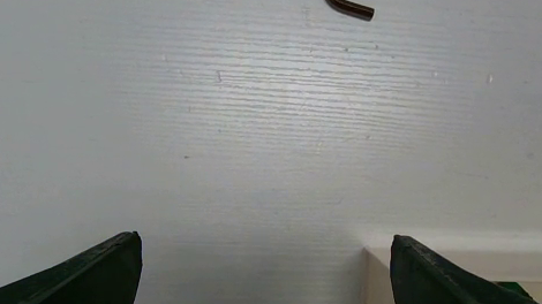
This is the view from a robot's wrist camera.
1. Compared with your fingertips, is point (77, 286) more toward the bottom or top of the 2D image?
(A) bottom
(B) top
A
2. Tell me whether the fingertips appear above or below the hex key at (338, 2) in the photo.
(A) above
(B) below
B
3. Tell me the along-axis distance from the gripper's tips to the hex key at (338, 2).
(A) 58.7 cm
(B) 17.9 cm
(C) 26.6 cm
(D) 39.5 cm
B
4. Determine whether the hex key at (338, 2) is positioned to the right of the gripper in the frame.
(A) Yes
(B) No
A
